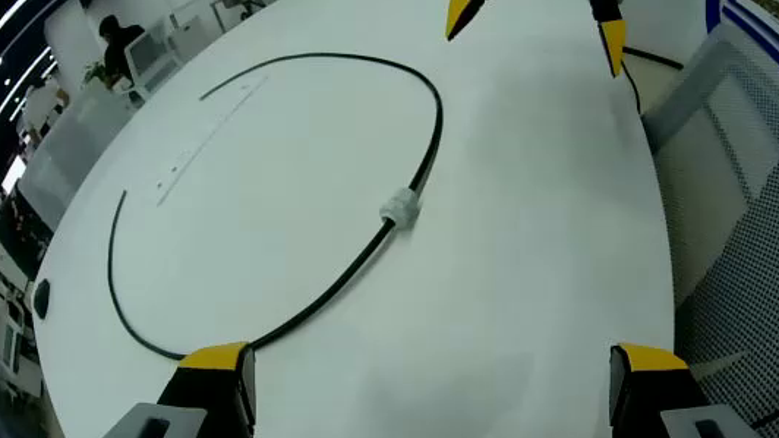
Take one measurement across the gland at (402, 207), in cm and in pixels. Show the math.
Physical size ≈ 3.0 cm
Edge pixels: (392, 222), (414, 192)
Size in the image = √((414 − 392)² + (222 − 192)²) = 37 px
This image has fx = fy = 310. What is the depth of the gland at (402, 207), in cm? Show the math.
Distance = focal length × physical size / size in the image = 310 × 3.0 / 37 = 25.1 cm
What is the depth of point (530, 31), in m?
0.47
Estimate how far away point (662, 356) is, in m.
0.08
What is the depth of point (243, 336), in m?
0.20
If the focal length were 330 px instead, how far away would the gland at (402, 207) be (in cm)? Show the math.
Distance = focal length × physical size / size in the image = 330 × 3.0 / 37 = 26.8 cm
